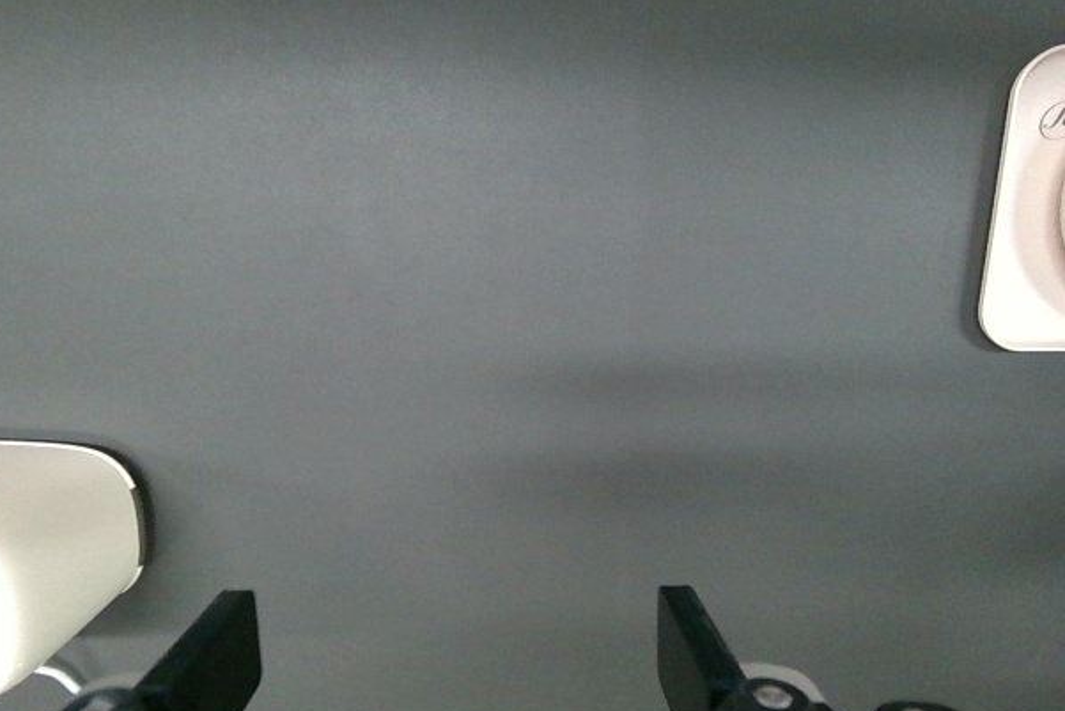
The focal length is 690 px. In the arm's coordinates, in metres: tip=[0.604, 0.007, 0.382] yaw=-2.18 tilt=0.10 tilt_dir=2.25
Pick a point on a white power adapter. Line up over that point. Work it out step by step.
White power adapter: pixel (34, 520)
Where the gripper would land: (504, 361)
Error right in the picture ≈ -0.317 m
Error up in the picture ≈ -0.084 m
Picture right, in the arm's axes = (cos(yaw), sin(yaw)) = (cos(-2.18), sin(-2.18)) = (-0.572, -0.820)
Picture up, in the arm's axes = (-sin(yaw), cos(yaw)) = (0.820, -0.572)
Move = error right · picture right + error up · picture up = -0.317 · (-0.572, -0.820) + (-0.084) · (0.820, -0.572) = (0.112, 0.308) m
New position = tip + move = (0.604, 0.007) + (0.112, 0.308) = (0.716, 0.315) m
Length of the move = √(0.112² + 0.308²) = 0.328 m
Lined up already (within 0.02 m)? 0.328 ≥ 0.02, so no
